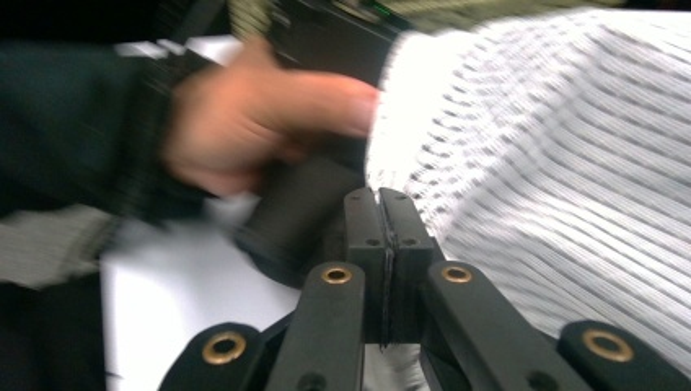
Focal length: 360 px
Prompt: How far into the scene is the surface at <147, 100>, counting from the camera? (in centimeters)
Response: Around 17.7 cm.

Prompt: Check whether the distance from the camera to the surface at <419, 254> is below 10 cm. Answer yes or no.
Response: Yes

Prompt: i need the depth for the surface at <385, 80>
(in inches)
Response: Estimated at 5.9 in.

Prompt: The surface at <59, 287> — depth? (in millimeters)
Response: Roughly 311 mm from the viewpoint.

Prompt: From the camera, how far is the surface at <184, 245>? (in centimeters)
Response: The depth is 25.2 cm.

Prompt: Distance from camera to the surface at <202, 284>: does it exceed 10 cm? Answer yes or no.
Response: Yes

